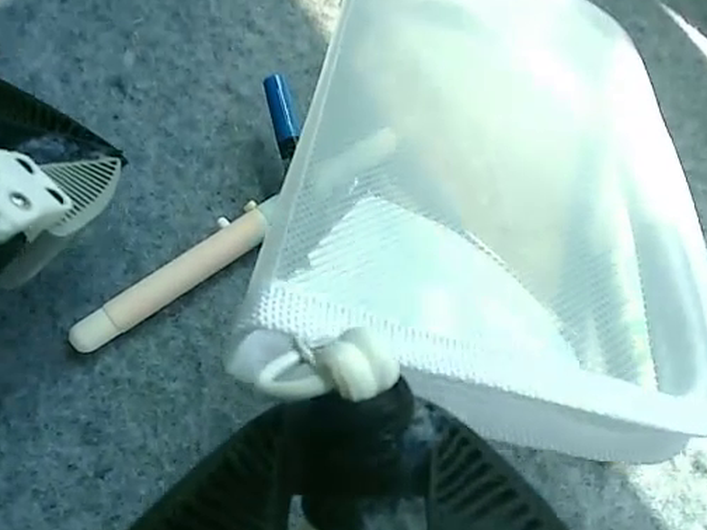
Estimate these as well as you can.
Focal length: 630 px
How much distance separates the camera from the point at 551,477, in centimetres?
The camera is 23.1 centimetres from the point at 551,477.
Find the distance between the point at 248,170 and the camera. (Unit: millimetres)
260 millimetres.
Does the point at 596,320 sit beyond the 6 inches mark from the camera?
yes
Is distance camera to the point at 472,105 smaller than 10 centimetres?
no
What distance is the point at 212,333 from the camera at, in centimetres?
The depth is 23.9 centimetres.
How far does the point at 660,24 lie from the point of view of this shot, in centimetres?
It's roughly 29.8 centimetres from the lens.
